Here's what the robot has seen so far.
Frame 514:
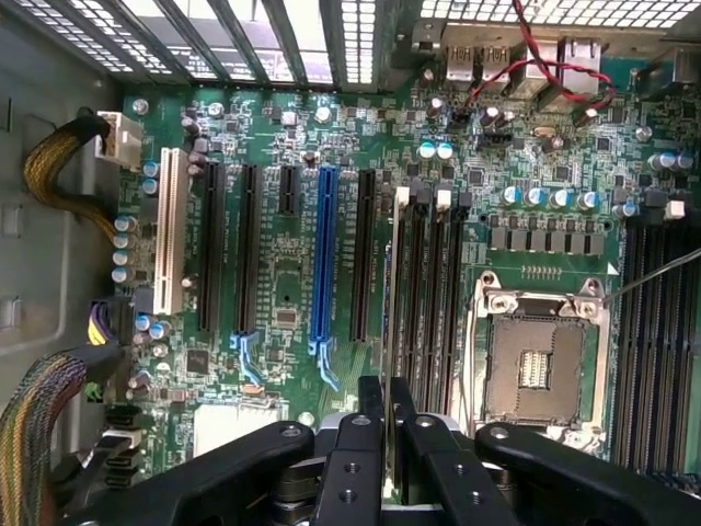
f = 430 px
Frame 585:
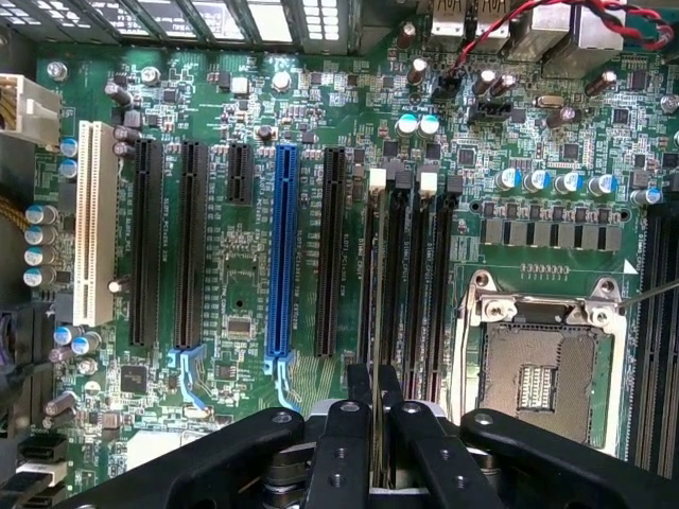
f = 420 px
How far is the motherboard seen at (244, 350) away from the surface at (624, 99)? 8.0 in
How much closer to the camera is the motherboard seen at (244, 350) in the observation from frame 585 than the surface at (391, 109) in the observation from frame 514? 1.7 in
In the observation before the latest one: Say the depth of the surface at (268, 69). 8.4 in
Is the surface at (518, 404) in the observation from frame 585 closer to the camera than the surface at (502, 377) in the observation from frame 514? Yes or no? yes
